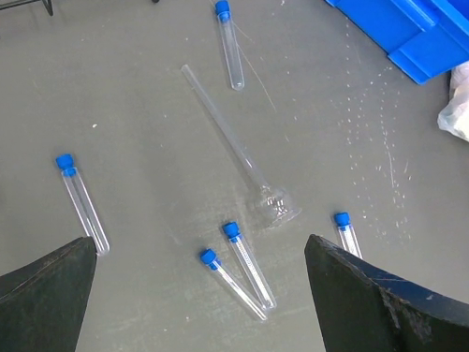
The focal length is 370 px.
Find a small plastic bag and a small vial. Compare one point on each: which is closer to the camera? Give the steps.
Small plastic bag: at (465, 118), depth: about 39.8 cm
Small vial: at (242, 250), depth: about 33.2 cm
Compare the depths: 33.2 < 39.8
Closer: small vial
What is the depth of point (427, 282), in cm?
38.6
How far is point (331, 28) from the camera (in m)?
0.392
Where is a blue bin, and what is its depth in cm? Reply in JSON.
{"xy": [430, 20], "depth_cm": 33.6}
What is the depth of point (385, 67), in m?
0.404
